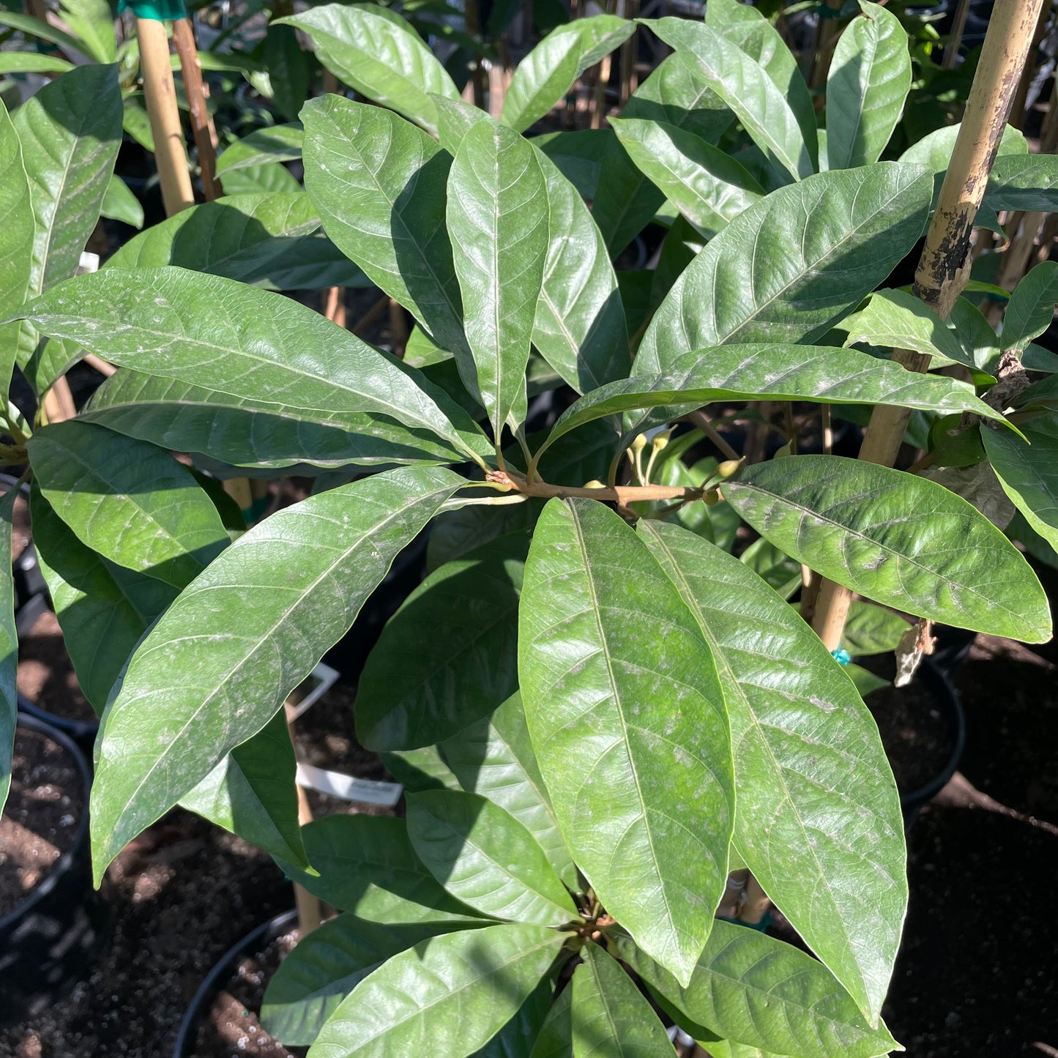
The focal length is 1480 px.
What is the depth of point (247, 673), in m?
0.504
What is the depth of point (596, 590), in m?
0.532
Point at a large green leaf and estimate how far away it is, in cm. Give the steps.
Position in the image: (799, 769)
Endpoints: (680, 528), (884, 998)
Size in pixels = sqrt((884 - 680)^2 + (998 - 528)^2) = 512 px
Physical size ≈ 18.0 cm
Distance = focal length * physical size / size in pixels = 1480 * 18.0 / 512 = 52.0 cm
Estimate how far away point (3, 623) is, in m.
0.570
